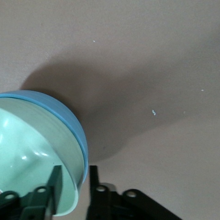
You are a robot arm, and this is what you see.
- sideways offset the green bowl at x=8, y=137 vs gripper
[A] left by 8 cm
[B] right by 8 cm
- A
- How much should the hand move up or down, in its own frame, to line up with the blue bowl at x=62, y=115?
[A] down by 6 cm
[B] up by 6 cm
- B
- How big is the sideways gap from the hand to the blue bowl at x=62, y=115, and which way? Measure in centimeters. Round it.
- Left by 1 cm.
